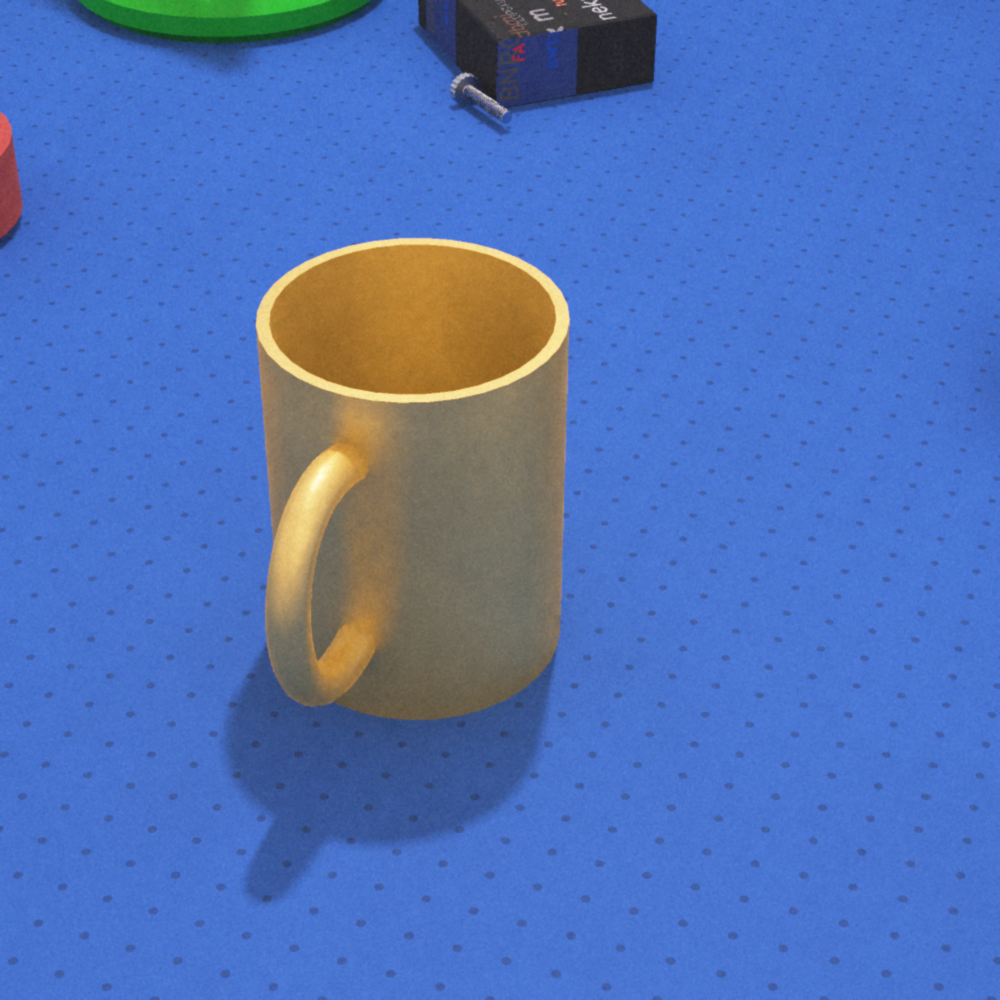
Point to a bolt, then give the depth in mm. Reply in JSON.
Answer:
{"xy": [471, 93], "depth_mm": 760}

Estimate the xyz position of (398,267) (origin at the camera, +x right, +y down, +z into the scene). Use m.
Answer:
(-0.025, -0.057, 0.498)

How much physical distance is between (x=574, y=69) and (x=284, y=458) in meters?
0.347

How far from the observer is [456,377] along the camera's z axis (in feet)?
1.693

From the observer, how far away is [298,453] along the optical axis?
1.510 ft

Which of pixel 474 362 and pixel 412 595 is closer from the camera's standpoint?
pixel 412 595

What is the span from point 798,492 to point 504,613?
4.88 inches

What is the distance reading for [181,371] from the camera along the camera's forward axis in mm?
619

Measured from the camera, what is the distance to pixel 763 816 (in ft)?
1.539

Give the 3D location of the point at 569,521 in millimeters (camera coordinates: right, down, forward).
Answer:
(19, 6, 559)

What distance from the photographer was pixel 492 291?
19.53 inches

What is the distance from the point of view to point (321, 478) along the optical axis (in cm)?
43.6

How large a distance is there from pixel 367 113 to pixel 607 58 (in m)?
0.094

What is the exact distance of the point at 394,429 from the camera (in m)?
0.443

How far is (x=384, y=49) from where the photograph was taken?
0.809 meters

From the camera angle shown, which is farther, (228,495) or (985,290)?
(985,290)

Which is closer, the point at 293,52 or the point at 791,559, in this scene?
the point at 791,559

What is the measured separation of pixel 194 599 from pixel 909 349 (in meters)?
0.242
